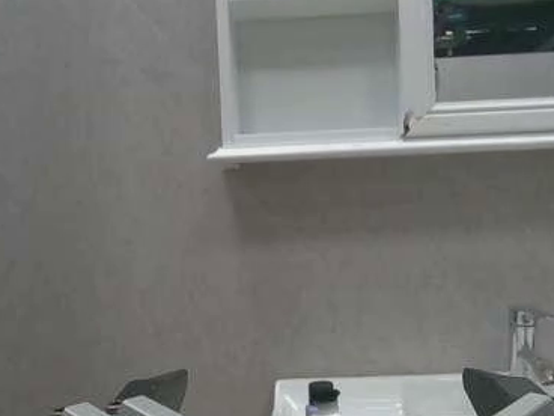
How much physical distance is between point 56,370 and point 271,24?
0.657 metres

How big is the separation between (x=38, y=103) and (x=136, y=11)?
21.8 cm

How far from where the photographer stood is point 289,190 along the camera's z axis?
946 millimetres

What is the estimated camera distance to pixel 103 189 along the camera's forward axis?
3.191ft

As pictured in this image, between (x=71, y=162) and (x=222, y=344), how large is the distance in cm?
38.3

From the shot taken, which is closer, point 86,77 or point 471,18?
point 471,18

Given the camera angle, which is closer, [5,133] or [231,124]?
[231,124]

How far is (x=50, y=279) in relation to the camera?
980mm

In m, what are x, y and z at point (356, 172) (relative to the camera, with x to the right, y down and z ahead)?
(0.125, -0.055, 0.938)

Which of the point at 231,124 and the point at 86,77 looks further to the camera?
the point at 86,77

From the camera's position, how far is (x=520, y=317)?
2.763ft

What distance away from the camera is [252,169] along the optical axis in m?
0.952

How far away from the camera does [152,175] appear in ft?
3.167

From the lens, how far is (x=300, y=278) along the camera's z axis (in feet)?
3.093

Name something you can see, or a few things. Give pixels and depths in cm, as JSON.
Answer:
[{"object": "bottle", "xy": [324, 407], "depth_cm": 61.9}]

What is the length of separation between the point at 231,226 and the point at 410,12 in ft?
1.361

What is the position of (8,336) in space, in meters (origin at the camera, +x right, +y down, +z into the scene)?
(-0.447, 0.215, 0.986)

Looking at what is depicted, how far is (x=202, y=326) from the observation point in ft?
3.129
